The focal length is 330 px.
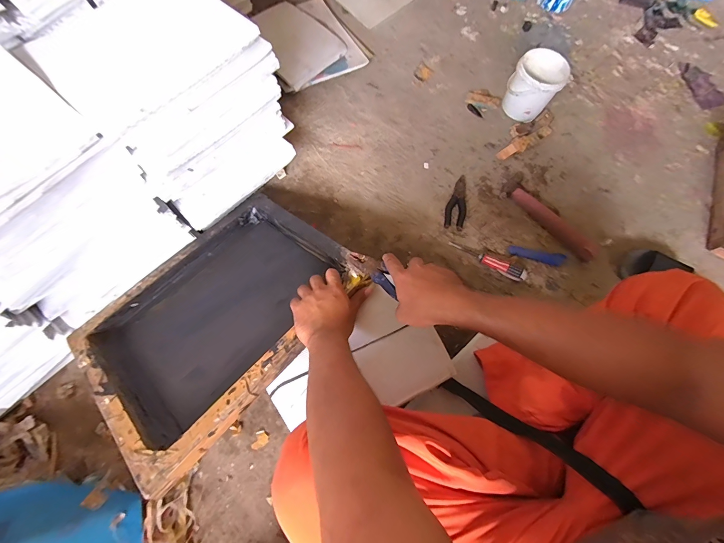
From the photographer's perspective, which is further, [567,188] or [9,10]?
[567,188]

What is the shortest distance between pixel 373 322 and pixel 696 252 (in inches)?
31.36

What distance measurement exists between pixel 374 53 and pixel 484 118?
0.353 m

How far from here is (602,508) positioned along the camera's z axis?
0.391 metres

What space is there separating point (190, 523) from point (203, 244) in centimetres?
49.4

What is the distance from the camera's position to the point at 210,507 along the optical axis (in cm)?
57.1

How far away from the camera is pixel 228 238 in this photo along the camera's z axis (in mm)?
690

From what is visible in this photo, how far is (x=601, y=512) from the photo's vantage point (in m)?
0.389

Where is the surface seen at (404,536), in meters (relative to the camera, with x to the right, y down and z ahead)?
(0.027, 0.167, 0.209)

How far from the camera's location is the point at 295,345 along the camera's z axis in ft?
1.694

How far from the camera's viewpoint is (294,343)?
517 mm

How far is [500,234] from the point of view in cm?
77.7

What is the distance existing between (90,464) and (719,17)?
193.6cm

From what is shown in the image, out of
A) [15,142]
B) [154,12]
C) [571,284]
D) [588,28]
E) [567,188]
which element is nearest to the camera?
[15,142]

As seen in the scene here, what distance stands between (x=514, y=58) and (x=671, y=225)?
0.597m

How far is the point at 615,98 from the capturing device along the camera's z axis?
35.59 inches

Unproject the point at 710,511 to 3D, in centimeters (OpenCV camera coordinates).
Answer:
(38.6, 26.6, 36.6)

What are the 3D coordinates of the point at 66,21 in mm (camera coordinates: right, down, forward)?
(-421, -357, 471)

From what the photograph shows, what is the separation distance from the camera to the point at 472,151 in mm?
843

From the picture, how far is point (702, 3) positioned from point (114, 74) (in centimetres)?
152.6

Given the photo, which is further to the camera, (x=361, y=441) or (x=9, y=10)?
(x=9, y=10)

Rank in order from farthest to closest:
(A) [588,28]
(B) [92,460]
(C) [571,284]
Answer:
(A) [588,28]
(C) [571,284]
(B) [92,460]
